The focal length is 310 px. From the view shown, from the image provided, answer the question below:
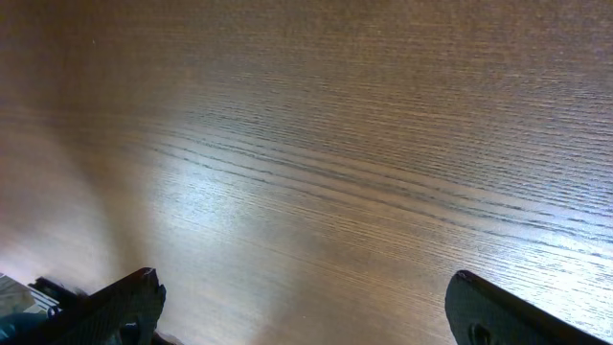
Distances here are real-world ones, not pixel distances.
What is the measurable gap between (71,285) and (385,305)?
0.554 meters

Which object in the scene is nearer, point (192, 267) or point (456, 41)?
point (456, 41)

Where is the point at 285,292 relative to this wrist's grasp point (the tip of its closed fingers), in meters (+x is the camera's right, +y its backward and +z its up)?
(-0.017, -0.203, -0.082)

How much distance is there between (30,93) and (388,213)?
1.343 ft

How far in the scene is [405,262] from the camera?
0.745 feet

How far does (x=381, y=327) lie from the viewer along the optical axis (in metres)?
0.263

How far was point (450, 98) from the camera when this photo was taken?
172 mm

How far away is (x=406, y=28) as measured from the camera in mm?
168

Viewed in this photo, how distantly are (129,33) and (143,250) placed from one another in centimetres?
25.3

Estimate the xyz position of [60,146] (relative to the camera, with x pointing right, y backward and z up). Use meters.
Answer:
(-0.288, -0.365, 0.030)

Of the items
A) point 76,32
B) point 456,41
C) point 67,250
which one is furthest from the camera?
point 67,250

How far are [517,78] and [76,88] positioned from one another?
1.222ft

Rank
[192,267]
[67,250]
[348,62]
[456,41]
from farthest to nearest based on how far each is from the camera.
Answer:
[67,250]
[192,267]
[348,62]
[456,41]

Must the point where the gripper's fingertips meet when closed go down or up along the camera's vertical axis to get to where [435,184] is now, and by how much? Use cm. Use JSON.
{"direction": "up", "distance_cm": 2.7}

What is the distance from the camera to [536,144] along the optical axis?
6.44 inches

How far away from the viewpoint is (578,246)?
0.572ft

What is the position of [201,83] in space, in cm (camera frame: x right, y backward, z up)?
(-7.9, -24.1, 6.8)

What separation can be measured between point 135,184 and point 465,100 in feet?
1.042

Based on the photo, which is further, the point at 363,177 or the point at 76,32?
the point at 76,32

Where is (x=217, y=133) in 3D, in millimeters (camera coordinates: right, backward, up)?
(-70, -254, 31)

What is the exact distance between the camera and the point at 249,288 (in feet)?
1.048

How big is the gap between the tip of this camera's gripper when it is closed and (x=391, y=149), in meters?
0.127

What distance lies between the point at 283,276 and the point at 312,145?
13.7 centimetres

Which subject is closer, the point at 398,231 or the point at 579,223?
the point at 579,223

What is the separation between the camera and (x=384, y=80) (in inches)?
7.23

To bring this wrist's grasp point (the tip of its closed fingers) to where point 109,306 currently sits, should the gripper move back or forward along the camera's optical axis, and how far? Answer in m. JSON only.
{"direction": "back", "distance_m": 0.024}

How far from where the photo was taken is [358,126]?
202 mm
